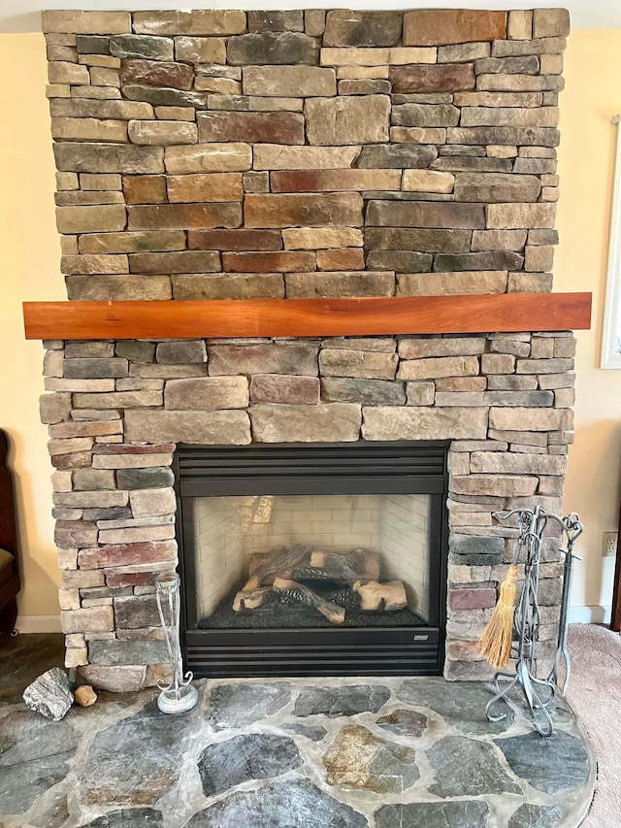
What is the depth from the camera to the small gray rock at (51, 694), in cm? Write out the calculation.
Edge pixels: (29, 709), (67, 675)
Actual size across the view ≈ 17.7 cm
Apparent size = √((67 - 29)² + (709 - 675)²) = 51 px
Focal length ≈ 570 px
Distance = focal length × actual size / apparent size = 570 × 17.7 / 51 = 197.8 cm
